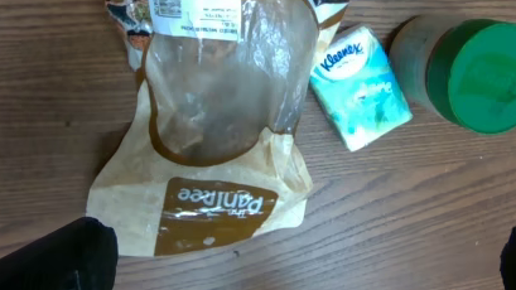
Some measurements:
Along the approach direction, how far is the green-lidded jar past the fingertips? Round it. 14 cm along the approach axis.
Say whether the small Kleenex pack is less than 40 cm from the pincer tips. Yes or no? Yes.
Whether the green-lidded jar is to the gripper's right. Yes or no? Yes.
